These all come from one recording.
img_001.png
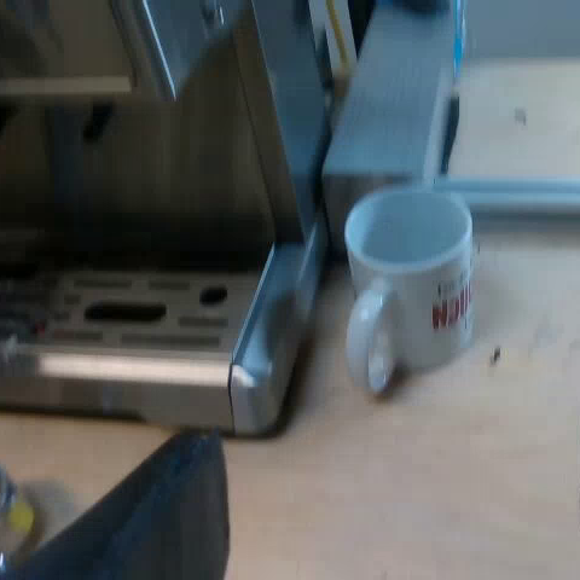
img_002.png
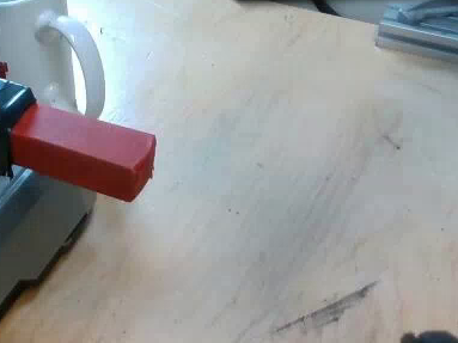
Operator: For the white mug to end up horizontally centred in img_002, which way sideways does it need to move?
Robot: right
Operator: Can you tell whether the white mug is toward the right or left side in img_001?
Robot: right
